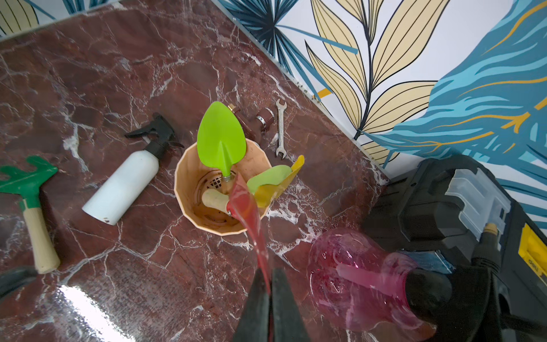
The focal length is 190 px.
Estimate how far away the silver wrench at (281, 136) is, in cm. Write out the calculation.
Real size ≈ 12.8 cm
Edge pixels: (281, 104), (281, 156)
Apparent size = 156 - 104 = 52 px
Distance from the camera = focal length * real size / apparent size = 190 * 12.8 / 52 = 46.8 cm
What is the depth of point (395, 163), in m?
0.52
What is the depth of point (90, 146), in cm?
33.9
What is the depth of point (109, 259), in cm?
30.0
